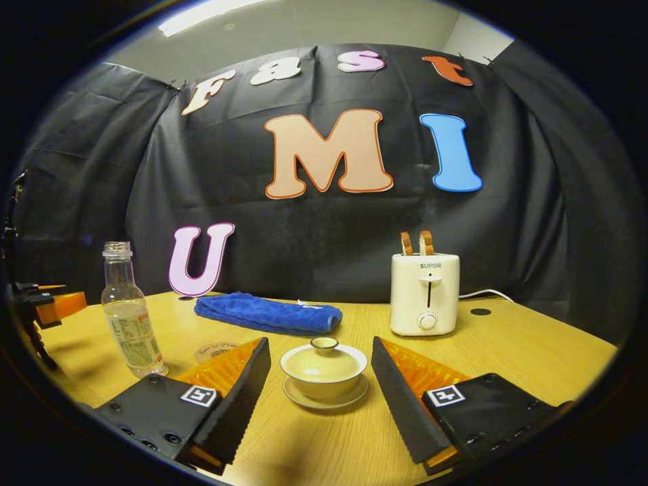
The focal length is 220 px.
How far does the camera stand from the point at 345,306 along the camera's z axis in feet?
2.148

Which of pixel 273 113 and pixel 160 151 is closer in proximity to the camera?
pixel 273 113

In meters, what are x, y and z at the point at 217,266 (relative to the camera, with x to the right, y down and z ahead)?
(-0.384, 0.093, 0.713)

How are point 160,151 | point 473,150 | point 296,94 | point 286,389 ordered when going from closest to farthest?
point 286,389 < point 473,150 < point 296,94 < point 160,151

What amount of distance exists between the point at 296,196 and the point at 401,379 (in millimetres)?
659

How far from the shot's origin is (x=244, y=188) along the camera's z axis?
0.735 metres

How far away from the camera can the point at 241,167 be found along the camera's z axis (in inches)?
28.83

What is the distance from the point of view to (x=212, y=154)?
764mm

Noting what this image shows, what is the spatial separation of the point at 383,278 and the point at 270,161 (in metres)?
0.594

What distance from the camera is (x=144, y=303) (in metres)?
0.204

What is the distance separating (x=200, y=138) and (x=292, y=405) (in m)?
1.118

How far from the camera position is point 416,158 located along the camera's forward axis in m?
0.623

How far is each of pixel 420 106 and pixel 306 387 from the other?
95.0 centimetres

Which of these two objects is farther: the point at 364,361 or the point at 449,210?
the point at 449,210

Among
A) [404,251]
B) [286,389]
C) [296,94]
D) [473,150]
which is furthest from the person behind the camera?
[296,94]

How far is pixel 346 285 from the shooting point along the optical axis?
69.5cm

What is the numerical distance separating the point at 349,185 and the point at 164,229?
0.839 m

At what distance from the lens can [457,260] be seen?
0.358 metres

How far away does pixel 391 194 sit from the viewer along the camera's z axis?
0.645m

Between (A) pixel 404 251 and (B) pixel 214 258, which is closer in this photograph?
(A) pixel 404 251

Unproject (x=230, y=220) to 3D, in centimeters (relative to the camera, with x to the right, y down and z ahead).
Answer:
(-35.0, -9.7, 75.6)

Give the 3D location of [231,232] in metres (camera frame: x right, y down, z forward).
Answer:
(-0.340, -0.045, 0.749)

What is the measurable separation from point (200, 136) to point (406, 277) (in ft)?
3.450
